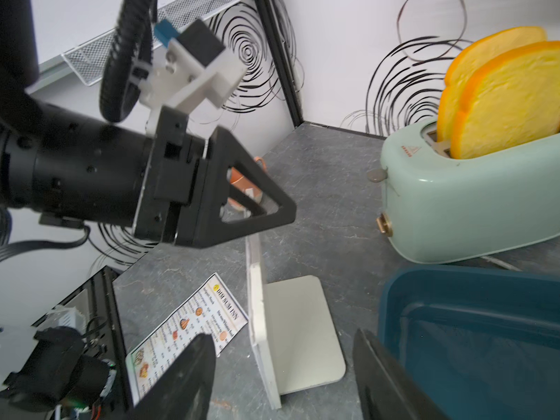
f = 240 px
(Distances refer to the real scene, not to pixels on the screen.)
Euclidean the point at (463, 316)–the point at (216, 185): 34.3cm
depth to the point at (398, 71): 52.0cm
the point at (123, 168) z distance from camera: 13.7cm
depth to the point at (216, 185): 14.2cm
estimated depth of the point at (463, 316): 29.6cm
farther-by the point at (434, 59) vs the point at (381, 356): 38.2cm
